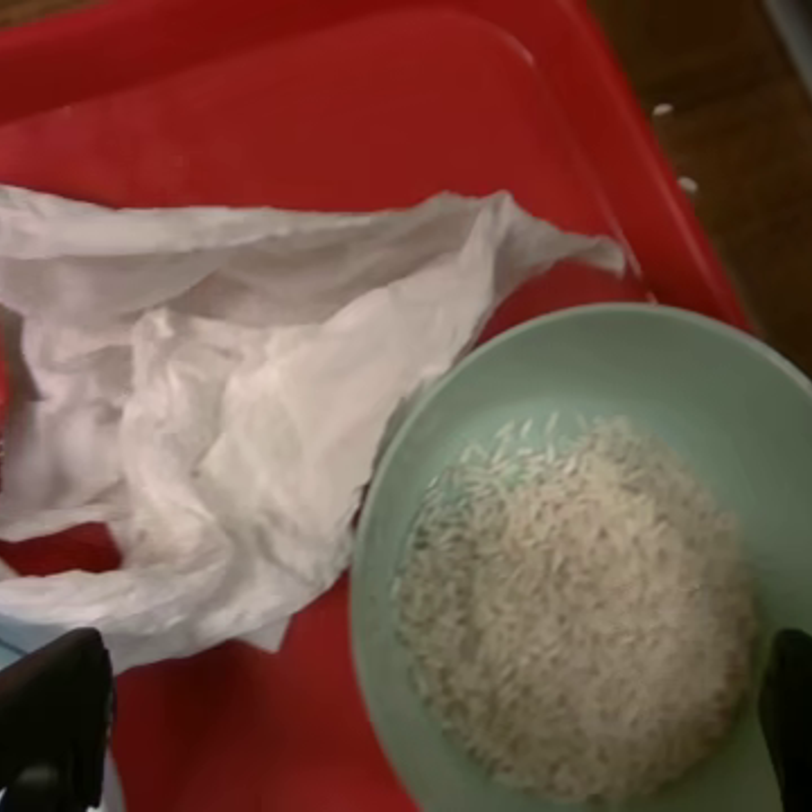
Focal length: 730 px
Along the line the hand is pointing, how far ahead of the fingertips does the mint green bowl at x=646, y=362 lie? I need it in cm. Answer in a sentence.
Along the gripper's pointing direction, the mint green bowl at x=646, y=362 lies ahead of the fingertips by 8.6 cm.

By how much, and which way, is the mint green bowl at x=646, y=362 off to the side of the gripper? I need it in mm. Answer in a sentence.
Relative to the jaws, the side-to-side position of the mint green bowl at x=646, y=362 is 48 mm right.

